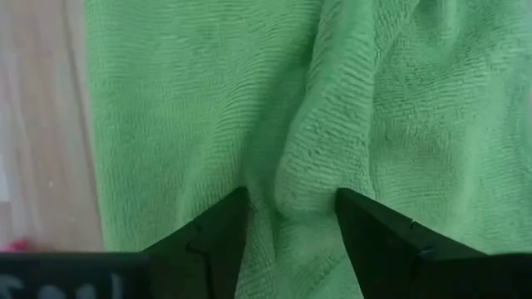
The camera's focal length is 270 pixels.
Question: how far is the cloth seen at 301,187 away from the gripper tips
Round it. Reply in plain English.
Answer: Measured at the fingertips, my distance to the cloth seen at 301,187 is 1 cm.

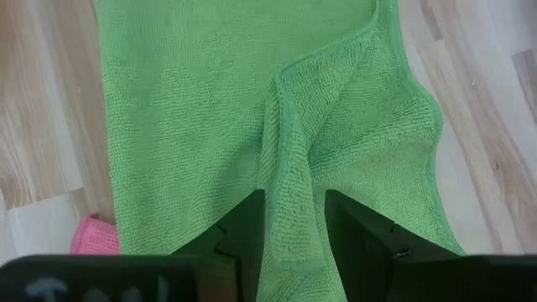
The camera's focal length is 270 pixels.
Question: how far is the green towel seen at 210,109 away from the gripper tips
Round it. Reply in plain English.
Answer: Measured at the fingertips, my distance to the green towel seen at 210,109 is 10 cm.

